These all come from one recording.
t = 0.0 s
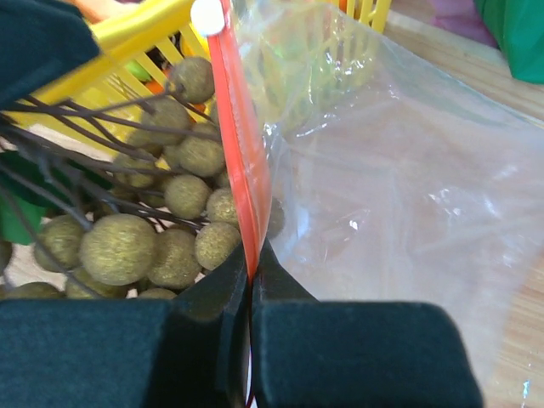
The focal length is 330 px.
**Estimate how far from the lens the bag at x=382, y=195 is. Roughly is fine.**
0.33 m

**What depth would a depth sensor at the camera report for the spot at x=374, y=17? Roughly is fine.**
0.29 m

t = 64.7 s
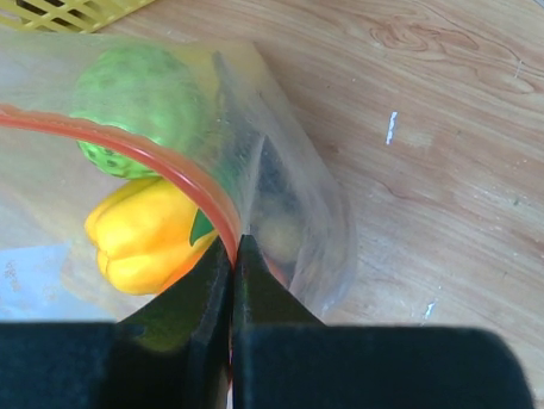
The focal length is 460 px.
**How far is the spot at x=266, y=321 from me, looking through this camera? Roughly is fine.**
0.08 m

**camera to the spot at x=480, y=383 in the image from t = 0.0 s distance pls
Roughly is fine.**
0.28 m

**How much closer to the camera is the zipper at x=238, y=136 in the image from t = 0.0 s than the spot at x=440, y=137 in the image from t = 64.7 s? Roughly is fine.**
0.24 m

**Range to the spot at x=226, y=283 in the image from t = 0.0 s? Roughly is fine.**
0.09 m

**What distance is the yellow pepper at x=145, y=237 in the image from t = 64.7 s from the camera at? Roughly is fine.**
0.25 m

